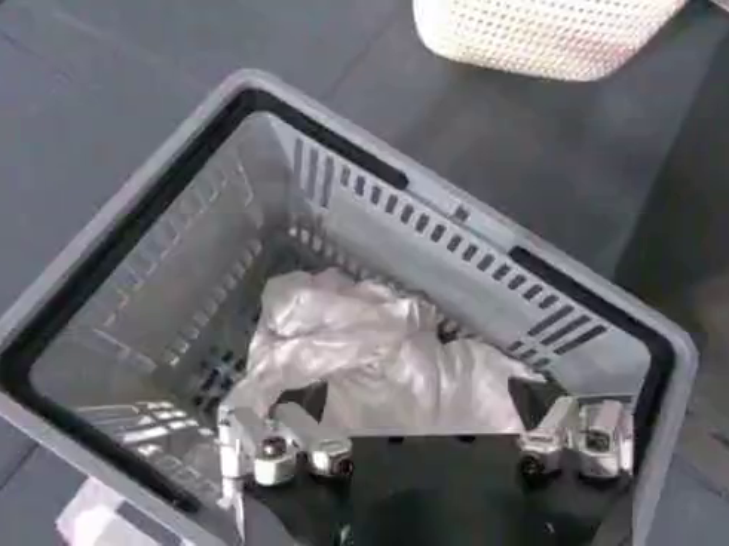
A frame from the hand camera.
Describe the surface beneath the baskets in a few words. A dark grey floor
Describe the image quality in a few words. Slightly blurry and low resolution
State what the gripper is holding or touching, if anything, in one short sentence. The gripper is over the crumpled pale material, but it's unclear whether it is touching it.
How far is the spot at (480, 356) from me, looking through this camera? Approx. 0.502 meters.
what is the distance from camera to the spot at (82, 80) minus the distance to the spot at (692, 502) Approx. 0.162 meters.
